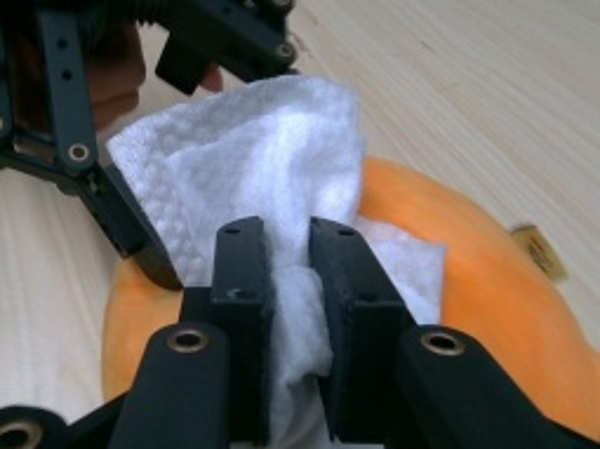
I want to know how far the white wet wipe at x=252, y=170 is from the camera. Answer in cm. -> It's about 11.9 centimeters away.
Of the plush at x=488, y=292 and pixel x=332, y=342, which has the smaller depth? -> Pixel x=332, y=342 is in front.
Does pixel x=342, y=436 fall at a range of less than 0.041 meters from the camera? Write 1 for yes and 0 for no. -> 0
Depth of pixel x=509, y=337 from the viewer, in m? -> 0.109 meters from the camera.
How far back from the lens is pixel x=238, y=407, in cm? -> Roughly 7.6 centimeters from the viewpoint.
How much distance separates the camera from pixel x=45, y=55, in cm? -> Somewhere near 13.1 centimeters.
